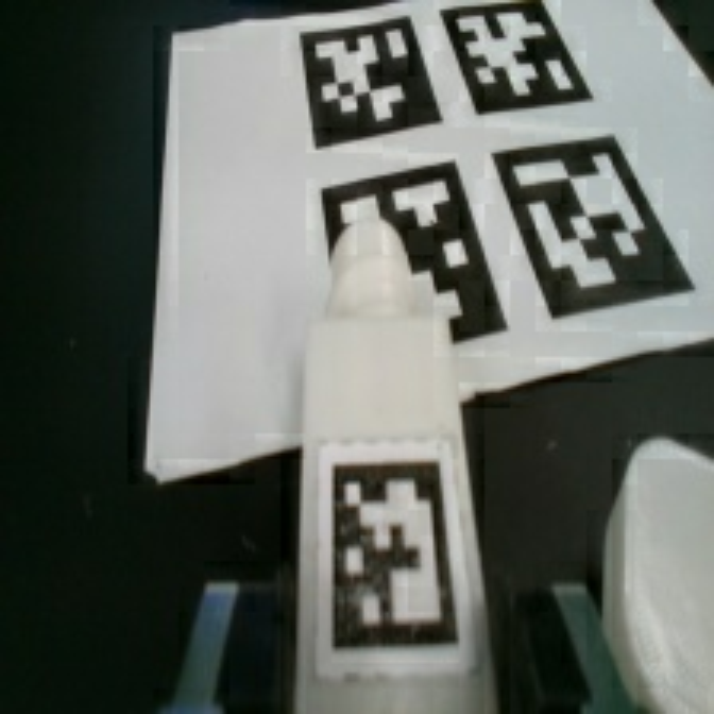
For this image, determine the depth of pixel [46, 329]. 14.5 centimetres.
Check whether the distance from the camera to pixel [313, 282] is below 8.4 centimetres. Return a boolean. False
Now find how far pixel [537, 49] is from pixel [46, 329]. 18.8 centimetres.
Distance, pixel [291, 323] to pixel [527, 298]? 7.1 centimetres.
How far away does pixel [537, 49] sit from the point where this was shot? 21.0 centimetres.
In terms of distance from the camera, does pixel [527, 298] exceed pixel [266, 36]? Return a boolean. False
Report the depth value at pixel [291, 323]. 14.7 centimetres.
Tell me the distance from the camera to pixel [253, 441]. 13.0 centimetres.
